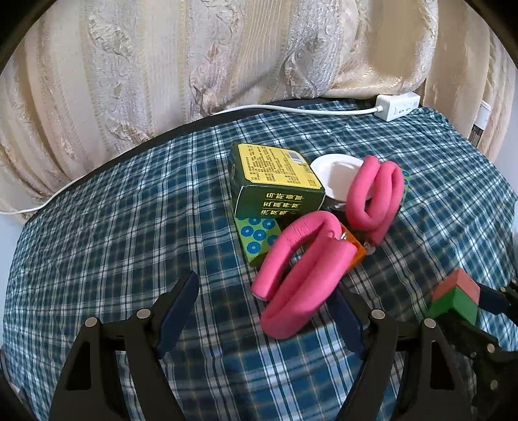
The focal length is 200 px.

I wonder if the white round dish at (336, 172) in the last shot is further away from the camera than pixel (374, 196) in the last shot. Yes
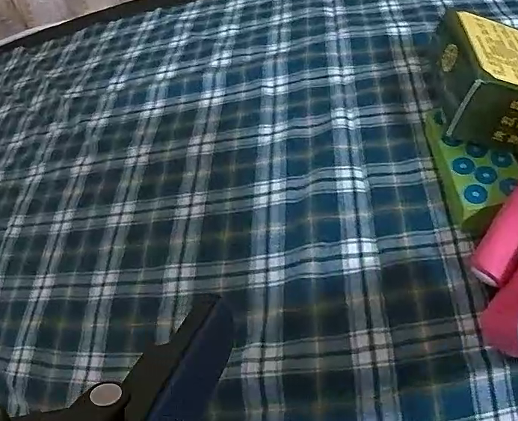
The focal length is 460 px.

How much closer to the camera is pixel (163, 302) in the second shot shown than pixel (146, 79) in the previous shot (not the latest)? 3.5 cm
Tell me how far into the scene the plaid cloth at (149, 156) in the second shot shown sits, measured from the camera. Approx. 24.5 cm
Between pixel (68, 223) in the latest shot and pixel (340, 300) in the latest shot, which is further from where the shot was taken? Pixel (68, 223) in the latest shot
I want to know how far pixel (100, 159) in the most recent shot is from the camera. Approx. 25.5 cm
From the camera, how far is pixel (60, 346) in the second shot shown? Approx. 18.6 cm
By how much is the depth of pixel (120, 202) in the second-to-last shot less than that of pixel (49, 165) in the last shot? 5.0 cm
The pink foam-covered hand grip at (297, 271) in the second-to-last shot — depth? Approx. 10.7 cm
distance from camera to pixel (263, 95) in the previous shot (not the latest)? Approx. 30.8 cm
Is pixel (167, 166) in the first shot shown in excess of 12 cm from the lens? Yes
